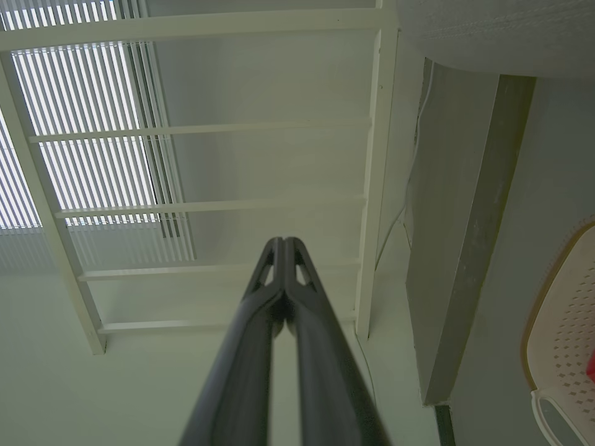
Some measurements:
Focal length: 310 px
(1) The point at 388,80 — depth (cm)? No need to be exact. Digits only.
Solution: 68
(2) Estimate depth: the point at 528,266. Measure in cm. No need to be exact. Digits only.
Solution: 62
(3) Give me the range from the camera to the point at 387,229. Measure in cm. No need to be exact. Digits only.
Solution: 109
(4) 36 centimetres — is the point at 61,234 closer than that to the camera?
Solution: no
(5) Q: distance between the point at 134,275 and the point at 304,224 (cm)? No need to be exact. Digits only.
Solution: 57
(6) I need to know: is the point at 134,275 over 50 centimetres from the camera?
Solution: yes
